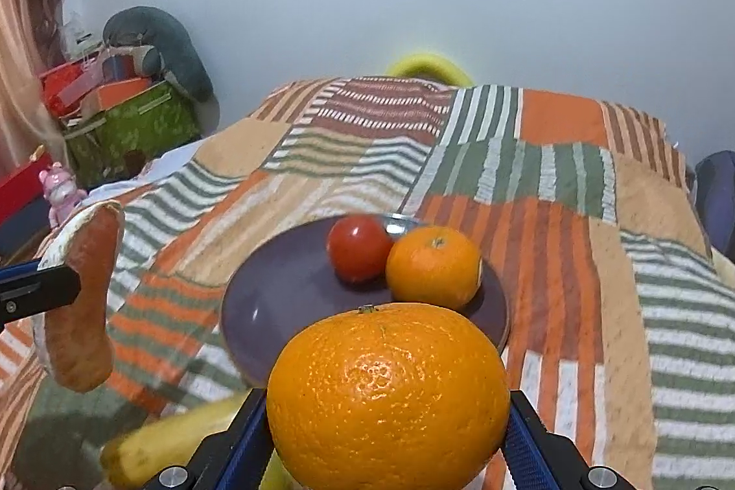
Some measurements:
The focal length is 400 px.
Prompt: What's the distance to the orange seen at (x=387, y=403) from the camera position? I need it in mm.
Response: 85mm or so.

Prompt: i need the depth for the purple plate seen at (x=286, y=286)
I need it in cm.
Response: That's 29.0cm.

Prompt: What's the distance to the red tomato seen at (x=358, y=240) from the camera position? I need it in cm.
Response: I'd estimate 27.5cm.

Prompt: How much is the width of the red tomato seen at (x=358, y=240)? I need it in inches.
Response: Something like 1.7in.

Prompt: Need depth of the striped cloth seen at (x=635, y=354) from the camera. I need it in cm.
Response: About 22.7cm.

